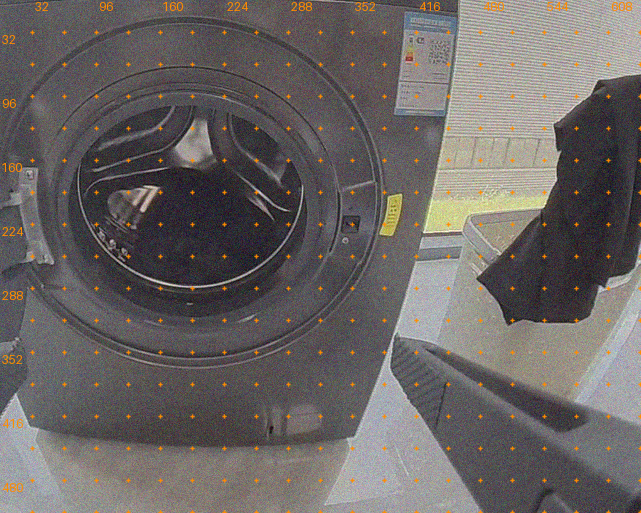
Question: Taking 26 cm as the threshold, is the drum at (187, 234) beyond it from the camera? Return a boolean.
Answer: true

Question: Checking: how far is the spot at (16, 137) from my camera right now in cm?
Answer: 32.2 cm

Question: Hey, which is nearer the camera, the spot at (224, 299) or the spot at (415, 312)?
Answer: the spot at (224, 299)

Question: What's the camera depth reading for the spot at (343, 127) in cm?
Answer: 41.4 cm

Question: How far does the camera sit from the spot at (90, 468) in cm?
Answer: 59.0 cm

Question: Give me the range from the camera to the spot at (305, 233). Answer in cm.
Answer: 48.2 cm

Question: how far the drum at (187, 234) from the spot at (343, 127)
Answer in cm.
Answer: 34.1 cm

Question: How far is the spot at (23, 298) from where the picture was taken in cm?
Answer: 37.9 cm

